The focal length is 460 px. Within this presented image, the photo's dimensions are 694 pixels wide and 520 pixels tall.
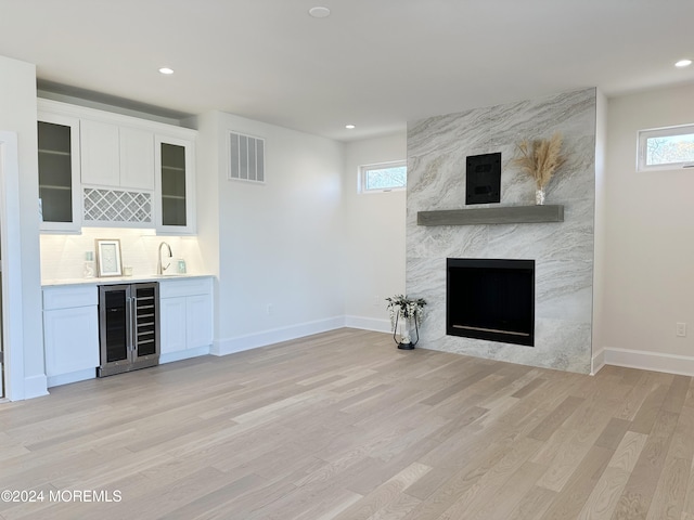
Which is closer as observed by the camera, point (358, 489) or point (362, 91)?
point (358, 489)

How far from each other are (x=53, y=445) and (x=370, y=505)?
6.59ft

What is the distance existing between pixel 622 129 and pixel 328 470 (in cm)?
433

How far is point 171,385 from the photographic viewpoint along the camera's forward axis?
409 centimetres

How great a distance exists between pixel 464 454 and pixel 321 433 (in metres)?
0.91

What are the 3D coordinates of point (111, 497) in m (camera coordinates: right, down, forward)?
(-1.15, 1.16, 2.26)

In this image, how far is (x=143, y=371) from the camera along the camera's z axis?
4.56m

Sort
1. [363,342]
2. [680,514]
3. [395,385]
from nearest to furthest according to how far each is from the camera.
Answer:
[680,514] < [395,385] < [363,342]

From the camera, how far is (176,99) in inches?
185

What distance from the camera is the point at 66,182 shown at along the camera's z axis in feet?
13.8

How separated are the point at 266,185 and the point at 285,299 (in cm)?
147

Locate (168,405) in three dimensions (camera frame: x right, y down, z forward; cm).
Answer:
(-137, 112, 356)

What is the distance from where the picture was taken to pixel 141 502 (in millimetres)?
2215

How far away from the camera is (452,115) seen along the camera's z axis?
527 cm

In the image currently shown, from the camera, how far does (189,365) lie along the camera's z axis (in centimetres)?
477

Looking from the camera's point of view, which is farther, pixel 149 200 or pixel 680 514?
pixel 149 200

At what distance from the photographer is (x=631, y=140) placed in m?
4.60

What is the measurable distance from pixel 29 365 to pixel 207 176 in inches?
99.8

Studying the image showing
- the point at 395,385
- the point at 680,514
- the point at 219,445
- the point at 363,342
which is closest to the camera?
the point at 680,514

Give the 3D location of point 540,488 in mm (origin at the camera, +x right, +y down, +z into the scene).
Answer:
(984, 1161, 2352)

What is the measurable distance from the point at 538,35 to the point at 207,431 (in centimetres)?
351

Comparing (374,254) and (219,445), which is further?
(374,254)

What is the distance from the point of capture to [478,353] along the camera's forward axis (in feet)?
16.8
